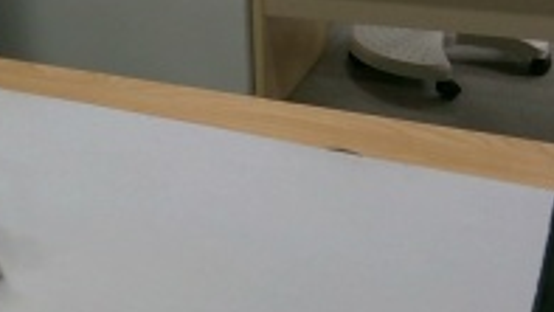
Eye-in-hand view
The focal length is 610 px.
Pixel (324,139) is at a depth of 0.483 metres.
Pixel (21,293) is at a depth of 0.310 metres.
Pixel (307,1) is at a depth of 1.485 metres.
